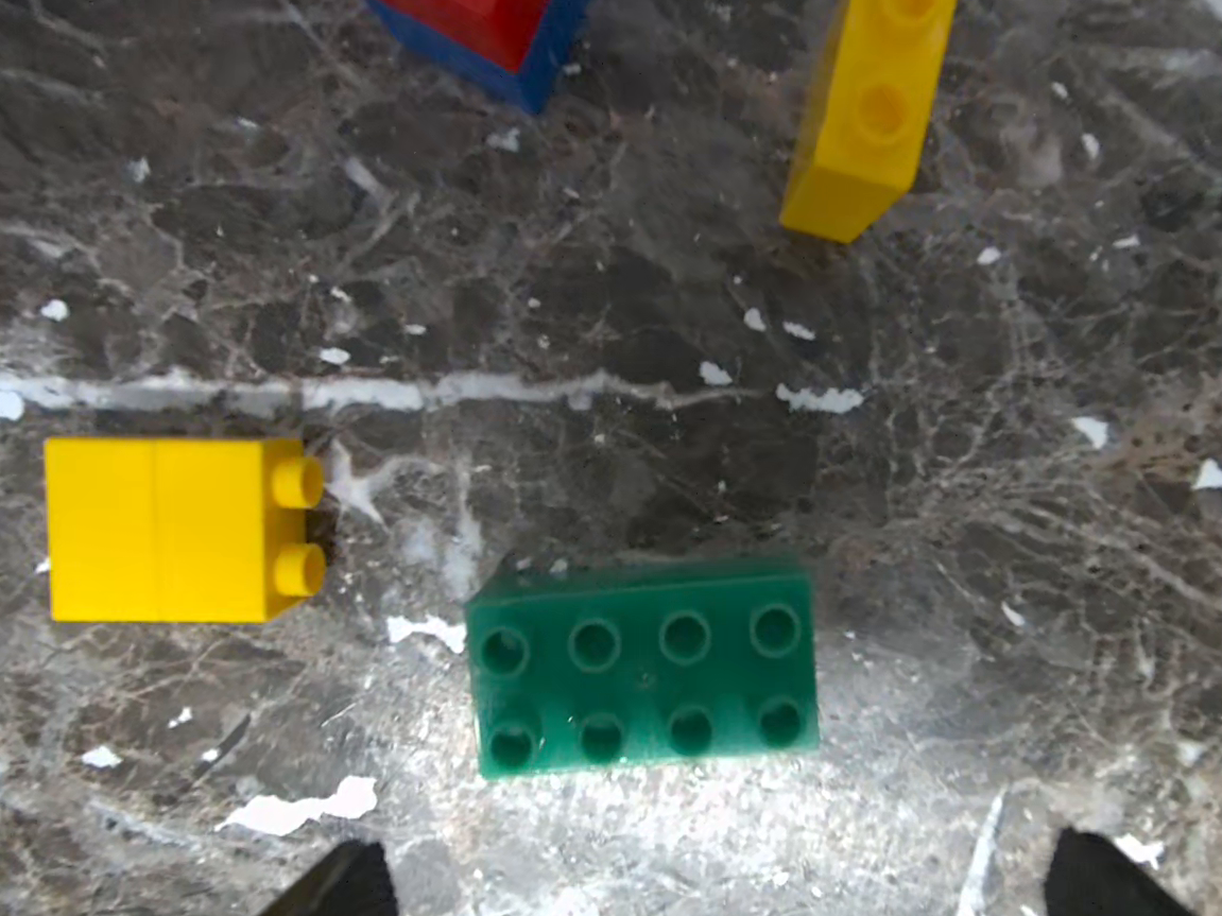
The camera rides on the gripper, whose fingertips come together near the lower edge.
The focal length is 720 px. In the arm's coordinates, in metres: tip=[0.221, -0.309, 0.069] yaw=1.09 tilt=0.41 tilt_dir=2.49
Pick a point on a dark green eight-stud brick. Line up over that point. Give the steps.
Dark green eight-stud brick: pixel (644, 663)
Where the gripper would land: (695, 750)
Error right in the image ≈ -0.009 m
Error up in the image ≈ 0.015 m
Image right, in the arm's axes = (cos(yaw), sin(yaw)) = (cos(1.09), sin(1.09)) = (0.462, 0.887)
Image up, in the arm's axes = (-sin(yaw), cos(yaw)) = (-0.887, 0.462)
Move = error right * image right + error up * image up = -0.009 * (0.462, 0.887) + 0.015 * (-0.887, 0.462) = (-0.017, -0.001) m
Goal = tip + move = (0.221, -0.309) + (-0.017, -0.001) = (0.204, -0.310) m
Distance to move = sqrt((-0.017)^2 + (-0.001)^2) = 0.017 m
Lined up already (within 0.02 m)? 0.017 < 0.02, so yes
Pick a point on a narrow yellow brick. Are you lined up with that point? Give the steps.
Narrow yellow brick: pixel (873, 92)
Where the gripper would land: (695, 750)
Error right in the image ≈ 0.026 m
Error up in the image ≈ 0.102 m
Image right, in the arm's axes = (cos(yaw), sin(yaw)) = (cos(1.09), sin(1.09)) = (0.462, 0.887)
Image up, in the arm's axes = (-sin(yaw), cos(yaw)) = (-0.887, 0.462)
Move = error right * image right + error up * image up = 0.026 * (0.462, 0.887) + 0.102 * (-0.887, 0.462) = (-0.078, 0.070) m
Goal = tip + move = (0.221, -0.309) + (-0.078, 0.070) = (0.143, -0.239) m
Distance to move = sqrt((-0.078)^2 + 0.070^2) = 0.105 m
Lined up (within 0.02 m)? 0.105 >= 0.02, so no
